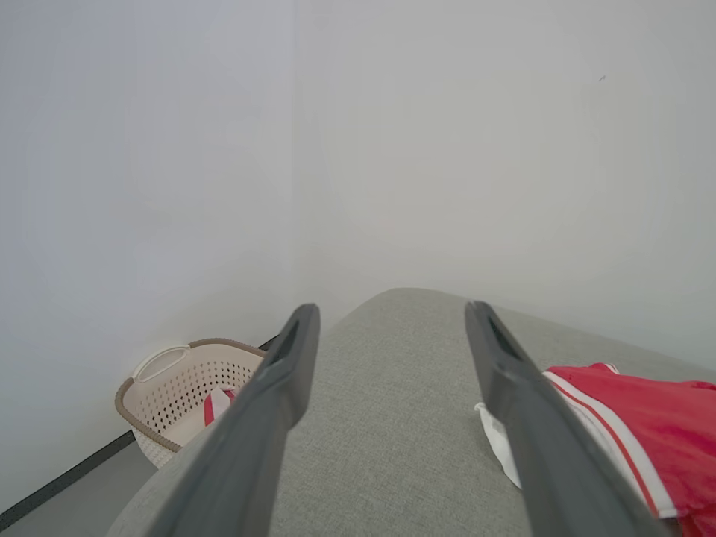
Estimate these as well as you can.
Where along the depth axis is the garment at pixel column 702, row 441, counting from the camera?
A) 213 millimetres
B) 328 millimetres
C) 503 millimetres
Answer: A)
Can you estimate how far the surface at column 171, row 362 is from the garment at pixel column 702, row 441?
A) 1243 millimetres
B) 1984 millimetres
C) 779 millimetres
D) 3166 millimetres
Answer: C)
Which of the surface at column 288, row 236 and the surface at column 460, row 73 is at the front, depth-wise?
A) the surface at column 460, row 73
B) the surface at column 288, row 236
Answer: A)
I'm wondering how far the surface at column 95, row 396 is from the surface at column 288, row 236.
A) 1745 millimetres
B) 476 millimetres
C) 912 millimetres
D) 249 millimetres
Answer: B)
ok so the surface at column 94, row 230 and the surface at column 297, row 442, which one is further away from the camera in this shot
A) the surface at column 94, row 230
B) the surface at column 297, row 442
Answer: A)
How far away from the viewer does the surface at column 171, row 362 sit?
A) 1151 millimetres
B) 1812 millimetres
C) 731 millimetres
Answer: C)
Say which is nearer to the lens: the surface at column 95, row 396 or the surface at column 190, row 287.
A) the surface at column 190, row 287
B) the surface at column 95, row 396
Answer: B)
